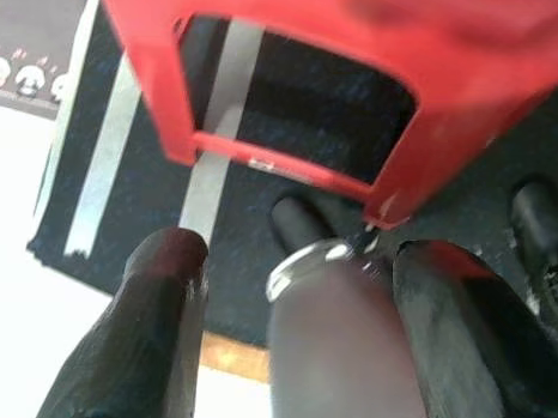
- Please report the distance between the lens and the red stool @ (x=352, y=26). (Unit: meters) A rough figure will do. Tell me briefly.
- Maybe 0.23 m.
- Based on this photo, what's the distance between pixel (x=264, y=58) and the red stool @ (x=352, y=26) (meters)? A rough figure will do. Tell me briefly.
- 0.42 m or so.
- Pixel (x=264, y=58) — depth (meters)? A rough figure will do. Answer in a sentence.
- The camera is 0.64 m from pixel (x=264, y=58).
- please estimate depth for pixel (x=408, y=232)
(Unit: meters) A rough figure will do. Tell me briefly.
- Roughly 0.65 m.
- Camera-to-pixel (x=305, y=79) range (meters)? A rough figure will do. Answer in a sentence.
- Its depth is about 0.64 m.
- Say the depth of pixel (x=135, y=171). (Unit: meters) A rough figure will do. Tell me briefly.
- Approximately 0.64 m.
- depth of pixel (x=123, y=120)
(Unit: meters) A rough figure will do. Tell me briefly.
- Somewhere near 0.63 m.
